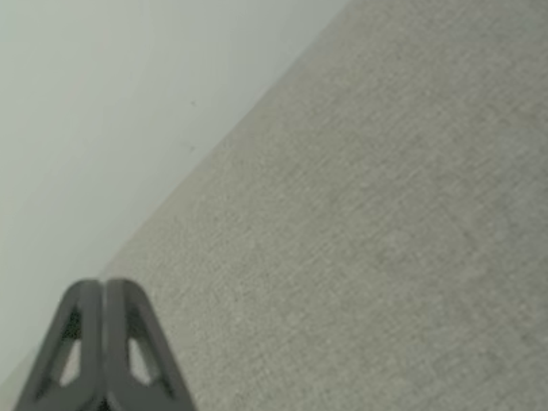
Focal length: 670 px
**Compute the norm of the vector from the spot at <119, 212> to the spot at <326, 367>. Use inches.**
18.9 in.

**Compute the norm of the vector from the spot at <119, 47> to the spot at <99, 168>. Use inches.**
4.9 in.

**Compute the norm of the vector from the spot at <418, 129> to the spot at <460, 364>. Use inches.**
4.2 in.

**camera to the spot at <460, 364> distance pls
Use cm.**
20.9 cm.

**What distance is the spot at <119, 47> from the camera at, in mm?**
598 mm.

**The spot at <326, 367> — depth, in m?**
0.244 m.

